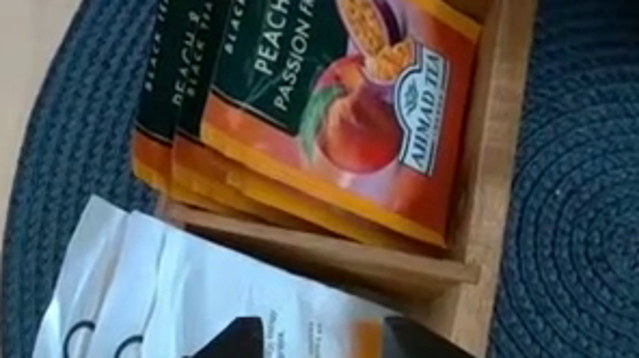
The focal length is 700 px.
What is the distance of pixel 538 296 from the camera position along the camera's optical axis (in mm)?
206

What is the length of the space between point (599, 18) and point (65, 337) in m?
0.192

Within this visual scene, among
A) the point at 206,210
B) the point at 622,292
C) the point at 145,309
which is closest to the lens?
the point at 145,309

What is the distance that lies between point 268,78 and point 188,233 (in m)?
0.037

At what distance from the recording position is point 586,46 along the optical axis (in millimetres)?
232

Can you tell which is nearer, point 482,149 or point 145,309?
point 145,309

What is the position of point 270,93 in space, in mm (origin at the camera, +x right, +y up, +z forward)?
(-11, 18, 149)

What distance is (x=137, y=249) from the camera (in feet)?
0.442

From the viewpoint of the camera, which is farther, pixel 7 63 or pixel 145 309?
pixel 7 63

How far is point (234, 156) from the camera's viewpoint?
0.466ft

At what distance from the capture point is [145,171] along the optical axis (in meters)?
0.143

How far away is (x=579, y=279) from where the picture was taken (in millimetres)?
208

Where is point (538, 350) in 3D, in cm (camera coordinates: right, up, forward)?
(6.1, -4.8, 20.1)

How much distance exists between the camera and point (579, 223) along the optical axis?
0.700ft

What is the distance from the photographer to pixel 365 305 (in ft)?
0.552

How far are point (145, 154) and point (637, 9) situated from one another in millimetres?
171

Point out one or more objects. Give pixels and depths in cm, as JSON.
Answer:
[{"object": "tray", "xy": [510, 115], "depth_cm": 17.0}]

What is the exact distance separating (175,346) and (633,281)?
0.138 metres
